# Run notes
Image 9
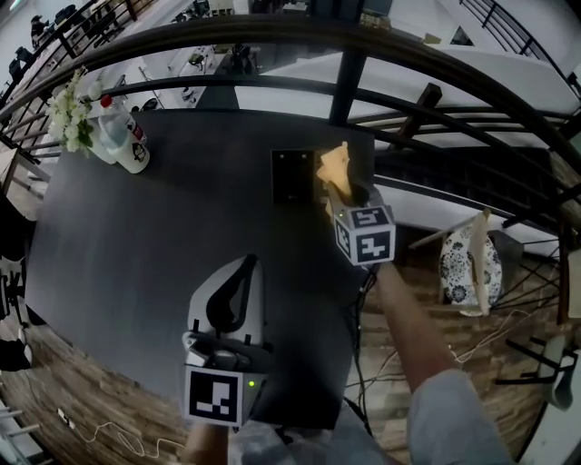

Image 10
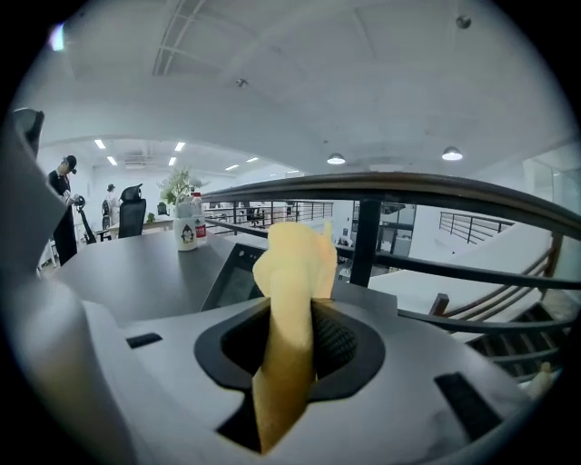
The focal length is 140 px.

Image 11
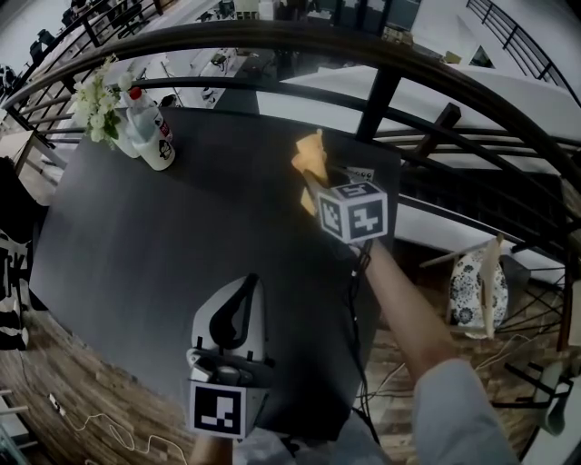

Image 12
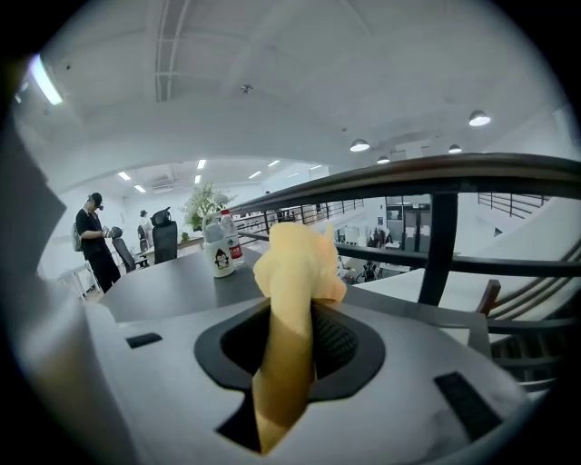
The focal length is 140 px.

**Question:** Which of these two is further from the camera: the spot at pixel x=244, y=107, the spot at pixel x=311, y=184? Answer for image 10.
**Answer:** the spot at pixel x=244, y=107

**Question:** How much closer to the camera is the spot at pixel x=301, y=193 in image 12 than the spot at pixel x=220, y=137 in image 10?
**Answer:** 2.04 m

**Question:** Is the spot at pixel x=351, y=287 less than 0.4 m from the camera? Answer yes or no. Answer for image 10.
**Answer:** yes

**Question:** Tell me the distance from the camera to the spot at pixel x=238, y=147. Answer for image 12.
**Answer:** about 2.73 m

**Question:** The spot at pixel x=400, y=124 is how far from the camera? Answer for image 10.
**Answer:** about 2.57 m

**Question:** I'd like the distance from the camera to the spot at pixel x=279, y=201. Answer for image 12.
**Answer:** about 0.58 m

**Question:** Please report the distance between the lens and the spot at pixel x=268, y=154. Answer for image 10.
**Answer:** about 3.58 m

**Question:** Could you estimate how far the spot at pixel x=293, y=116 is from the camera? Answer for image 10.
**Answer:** about 3.15 m

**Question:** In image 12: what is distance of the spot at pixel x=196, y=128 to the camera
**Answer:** about 2.07 m

